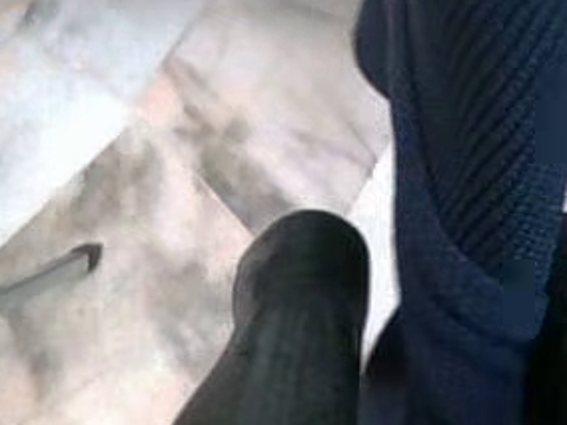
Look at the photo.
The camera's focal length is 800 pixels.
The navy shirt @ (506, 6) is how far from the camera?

5.8 centimetres

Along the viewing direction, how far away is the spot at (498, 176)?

6.2 centimetres

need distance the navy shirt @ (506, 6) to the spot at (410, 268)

2.4 centimetres

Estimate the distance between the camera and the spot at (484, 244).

6.5 centimetres

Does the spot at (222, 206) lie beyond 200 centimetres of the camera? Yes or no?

no

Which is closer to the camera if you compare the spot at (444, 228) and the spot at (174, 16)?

the spot at (444, 228)

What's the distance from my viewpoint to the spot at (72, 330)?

87.2 centimetres

